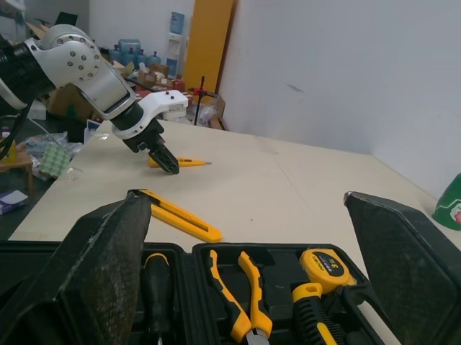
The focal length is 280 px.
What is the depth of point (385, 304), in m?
0.076
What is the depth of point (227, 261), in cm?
29.5
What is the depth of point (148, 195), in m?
0.384
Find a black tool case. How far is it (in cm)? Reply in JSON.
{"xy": [94, 269], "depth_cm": 5.8}
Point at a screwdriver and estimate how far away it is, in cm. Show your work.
Location: (155, 279)
Edges: (143, 299), (171, 299)
Size in the image = 171 - 143 = 28 px
Physical size: about 2.2 cm
Depth = focal length * physical size / size in the image = 280 * 2.2 / 28 = 22.0 cm
